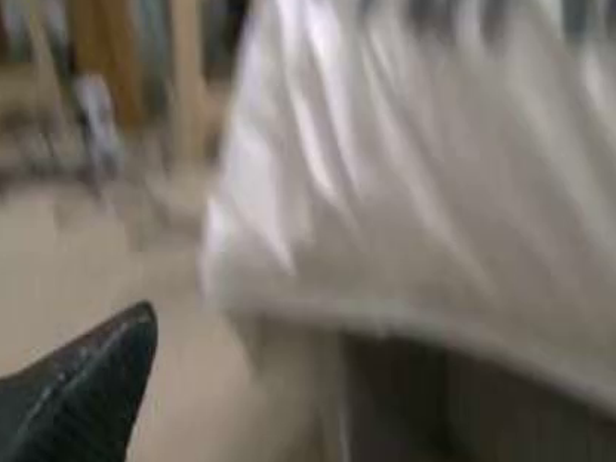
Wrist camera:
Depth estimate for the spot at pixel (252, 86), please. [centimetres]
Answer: 62.3 cm.
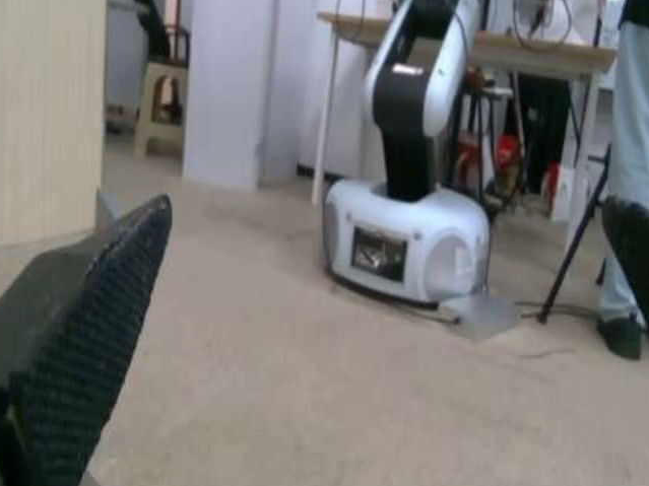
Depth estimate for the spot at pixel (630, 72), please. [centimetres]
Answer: 103.2 cm.
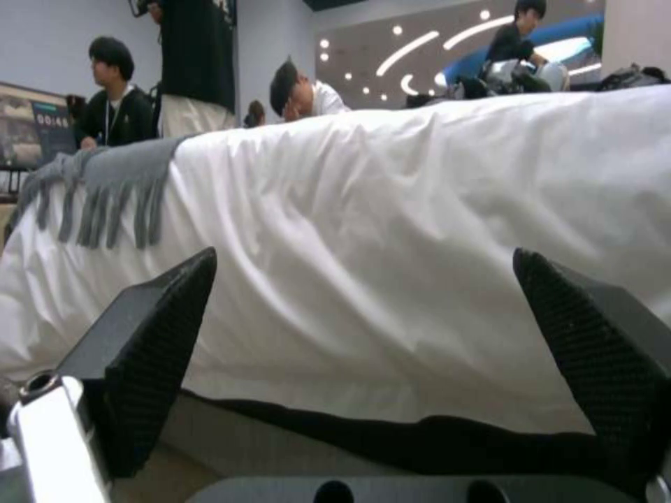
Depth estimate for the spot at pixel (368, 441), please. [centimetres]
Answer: 37.9 cm.
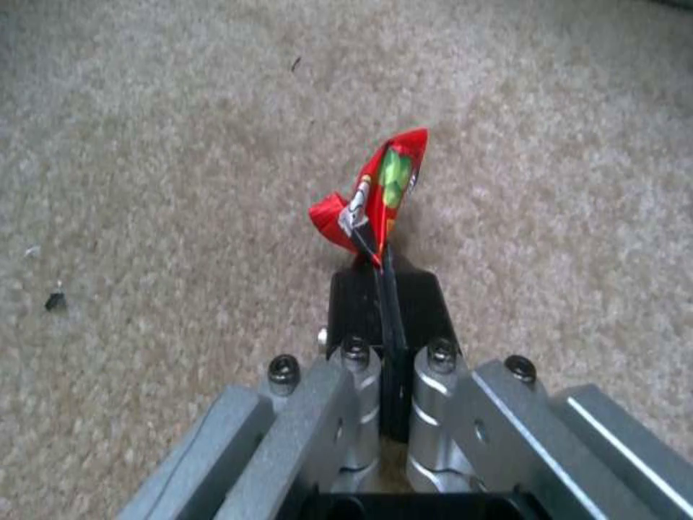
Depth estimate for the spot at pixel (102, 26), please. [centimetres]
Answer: 17.3 cm.
